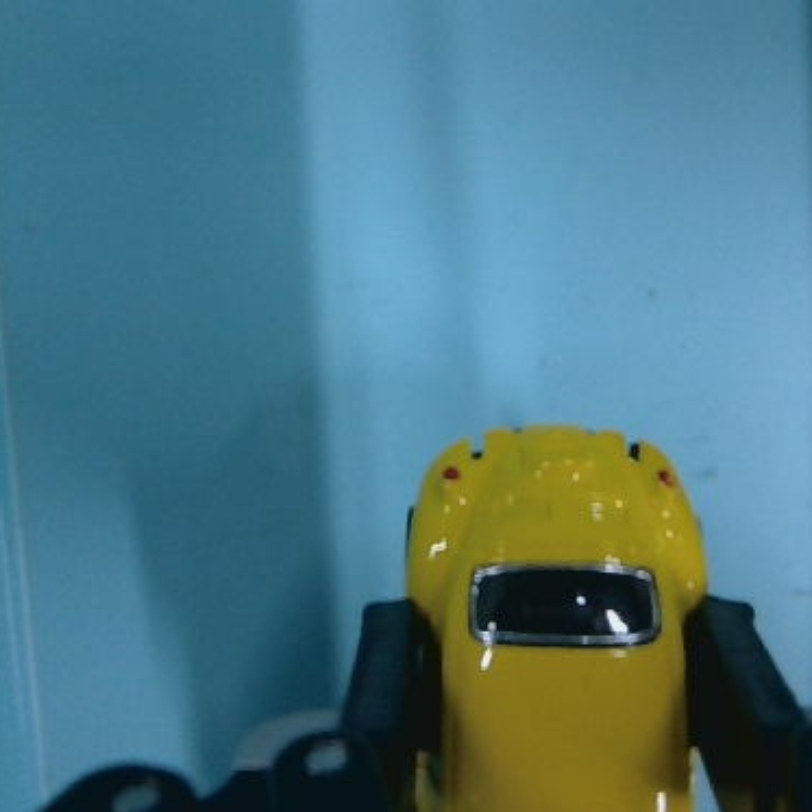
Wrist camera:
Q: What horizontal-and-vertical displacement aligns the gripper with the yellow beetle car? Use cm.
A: Left by 0.2 centimeters, then up by 2.6 centimeters
